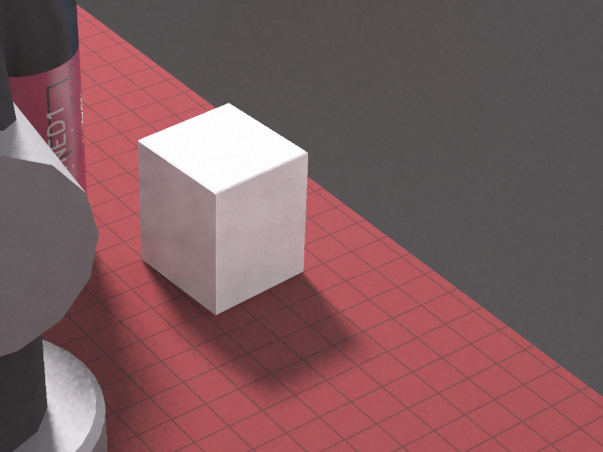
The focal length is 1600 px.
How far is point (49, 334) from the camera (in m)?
0.83
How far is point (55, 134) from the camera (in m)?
0.82
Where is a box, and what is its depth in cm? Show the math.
Position in the image: (222, 206)
Edge pixels: (221, 107), (227, 309)
Apparent span = √((227 - 221)² + (309 - 107)²) = 202 px
Actual span ≈ 11.0 cm
Depth = focal length · actual span / apparent span = 1600 · 11.0 / 202 = 87.1 cm
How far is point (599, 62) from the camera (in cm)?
303.6
